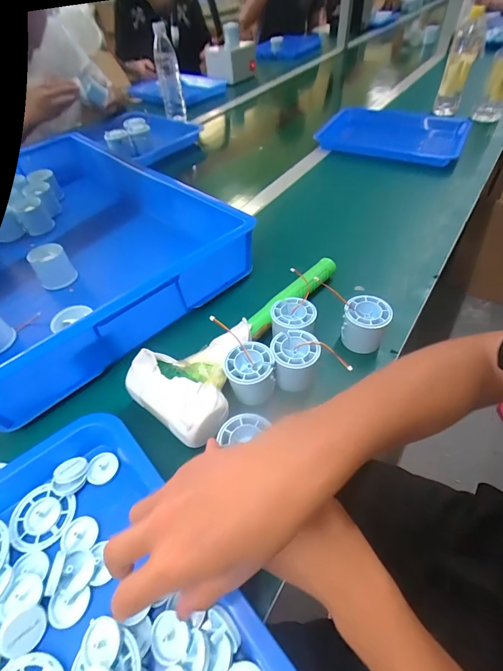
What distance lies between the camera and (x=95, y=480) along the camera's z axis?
0.34 meters

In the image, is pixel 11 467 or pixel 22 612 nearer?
pixel 22 612

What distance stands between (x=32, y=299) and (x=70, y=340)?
236 mm

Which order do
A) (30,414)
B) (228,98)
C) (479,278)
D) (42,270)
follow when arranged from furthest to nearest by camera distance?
(479,278) → (228,98) → (42,270) → (30,414)

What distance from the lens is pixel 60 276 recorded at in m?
0.55

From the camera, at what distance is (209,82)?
1400mm

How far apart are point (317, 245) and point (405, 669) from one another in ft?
2.98

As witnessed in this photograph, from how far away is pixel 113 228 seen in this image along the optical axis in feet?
2.29

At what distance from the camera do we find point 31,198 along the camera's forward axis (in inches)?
25.77

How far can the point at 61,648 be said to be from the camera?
0.26 metres

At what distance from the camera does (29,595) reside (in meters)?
0.27

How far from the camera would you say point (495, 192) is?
136.3 centimetres

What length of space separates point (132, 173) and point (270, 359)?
0.53 m

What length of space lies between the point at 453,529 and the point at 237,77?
5.605 ft

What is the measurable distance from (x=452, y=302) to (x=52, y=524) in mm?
1837

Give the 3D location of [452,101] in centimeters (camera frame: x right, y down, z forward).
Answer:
(57.8, -67.3, 97.7)

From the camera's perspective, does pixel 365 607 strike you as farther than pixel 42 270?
No

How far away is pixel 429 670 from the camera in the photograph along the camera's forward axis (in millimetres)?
223

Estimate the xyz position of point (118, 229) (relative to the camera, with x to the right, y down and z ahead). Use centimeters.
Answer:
(-27.1, -21.7, 69.2)

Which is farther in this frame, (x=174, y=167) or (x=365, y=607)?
(x=174, y=167)

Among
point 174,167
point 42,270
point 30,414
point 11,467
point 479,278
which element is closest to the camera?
point 11,467

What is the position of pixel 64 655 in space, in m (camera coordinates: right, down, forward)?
(-0.140, 0.239, 0.254)

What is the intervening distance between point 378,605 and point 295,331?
0.25 meters
